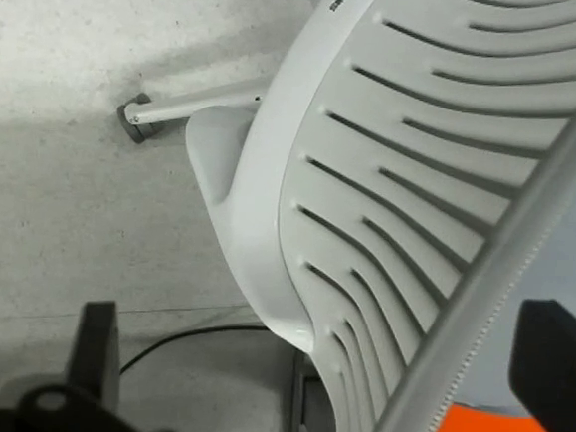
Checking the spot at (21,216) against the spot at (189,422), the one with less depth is the spot at (21,216).
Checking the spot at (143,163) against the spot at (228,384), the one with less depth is the spot at (143,163).
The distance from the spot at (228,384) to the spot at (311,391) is 16 cm.
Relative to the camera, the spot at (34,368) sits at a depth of 123 cm.
